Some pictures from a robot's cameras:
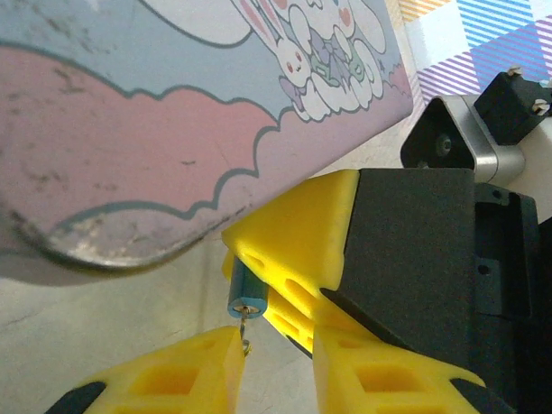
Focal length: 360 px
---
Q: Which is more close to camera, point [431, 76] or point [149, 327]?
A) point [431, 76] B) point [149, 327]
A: B)
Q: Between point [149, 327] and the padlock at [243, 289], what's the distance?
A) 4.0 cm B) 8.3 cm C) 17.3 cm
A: A)
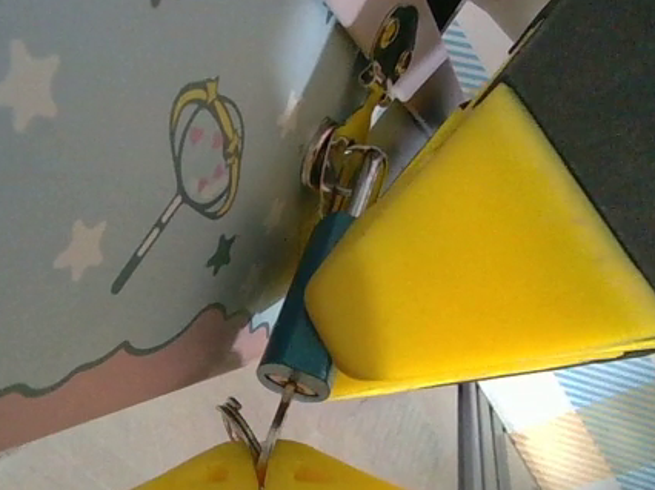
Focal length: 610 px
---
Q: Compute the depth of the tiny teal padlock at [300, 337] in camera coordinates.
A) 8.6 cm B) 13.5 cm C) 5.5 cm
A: A)
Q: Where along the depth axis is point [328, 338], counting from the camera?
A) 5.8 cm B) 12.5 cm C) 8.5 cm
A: C)
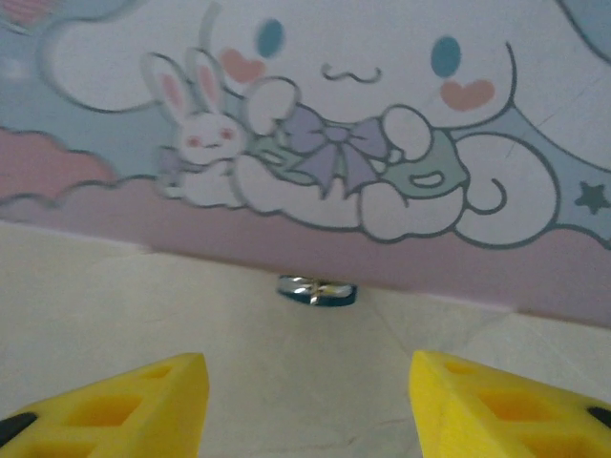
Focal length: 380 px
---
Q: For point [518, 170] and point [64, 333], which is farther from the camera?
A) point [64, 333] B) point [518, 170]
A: A)
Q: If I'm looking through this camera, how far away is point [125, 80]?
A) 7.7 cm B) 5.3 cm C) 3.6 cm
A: A)
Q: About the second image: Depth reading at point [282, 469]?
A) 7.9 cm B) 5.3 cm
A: A)
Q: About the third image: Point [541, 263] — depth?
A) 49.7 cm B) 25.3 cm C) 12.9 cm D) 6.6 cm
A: D)
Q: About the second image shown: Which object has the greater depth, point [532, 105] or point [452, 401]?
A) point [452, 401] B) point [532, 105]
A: A)
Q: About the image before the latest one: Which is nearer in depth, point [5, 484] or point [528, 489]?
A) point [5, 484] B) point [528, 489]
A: A)
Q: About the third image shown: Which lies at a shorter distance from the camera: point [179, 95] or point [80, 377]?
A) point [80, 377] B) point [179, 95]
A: B)
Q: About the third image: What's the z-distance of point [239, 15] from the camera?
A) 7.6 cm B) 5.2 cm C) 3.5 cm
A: A)
